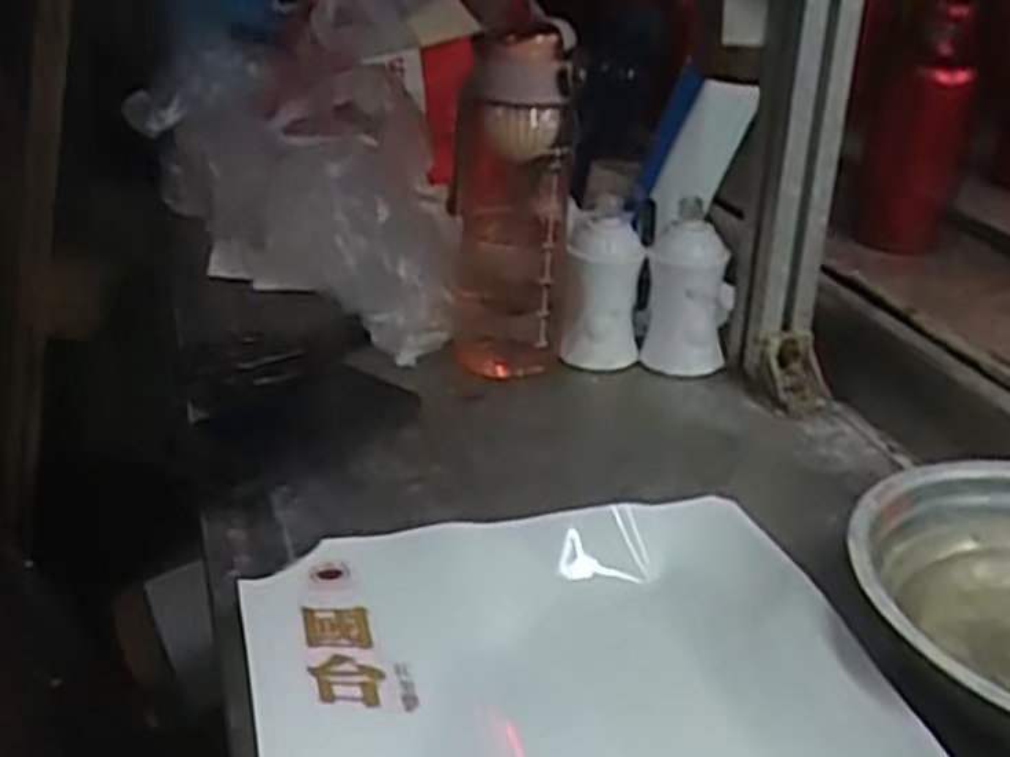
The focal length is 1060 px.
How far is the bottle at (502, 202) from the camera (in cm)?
72.5
